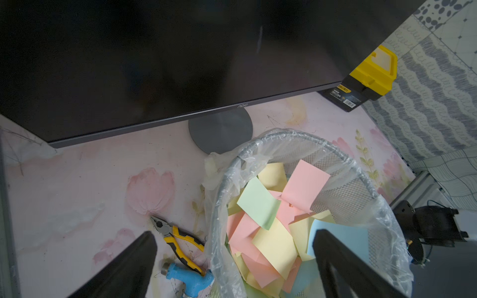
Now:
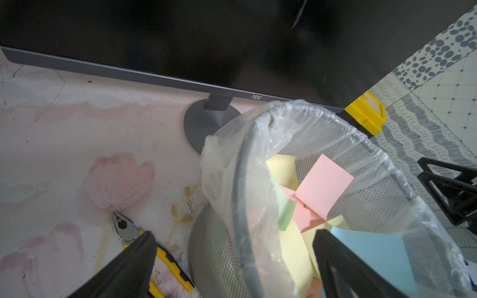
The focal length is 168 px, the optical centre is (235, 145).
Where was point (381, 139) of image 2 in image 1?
[397, 92]
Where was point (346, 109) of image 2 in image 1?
[350, 74]
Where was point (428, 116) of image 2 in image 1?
[450, 60]
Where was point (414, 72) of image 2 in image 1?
[436, 7]
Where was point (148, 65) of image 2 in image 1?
[143, 120]
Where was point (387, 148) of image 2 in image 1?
[403, 101]
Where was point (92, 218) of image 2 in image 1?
[138, 223]
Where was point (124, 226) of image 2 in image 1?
[161, 225]
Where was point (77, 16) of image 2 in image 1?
[84, 115]
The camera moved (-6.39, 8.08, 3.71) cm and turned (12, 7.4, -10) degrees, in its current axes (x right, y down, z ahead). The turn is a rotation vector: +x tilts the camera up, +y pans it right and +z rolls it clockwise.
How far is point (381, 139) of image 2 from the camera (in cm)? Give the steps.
In image 1: (397, 92)
Lens distortion: small
Corrected for the turn = (397, 92) rotated by (-12, -7.4, 10) degrees = (359, 155)
Parallax in x = 359 - 381 = -22 px
Pixels from centre = 359 - 235 = 124 px
Depth = (focal length * move right - pixels from centre * move ahead) / parallax = (168 * (-6.39) - 124 * 3.71) / (-22) = (-1073.52 - 460.04) / (-22) = -1533.56 / (-22) = 69.7 cm
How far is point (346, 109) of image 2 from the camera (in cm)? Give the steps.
In image 1: (350, 74)
Lens distortion: small, but non-square pixels can throw off triangulation
Depth ≈ 58.2 cm
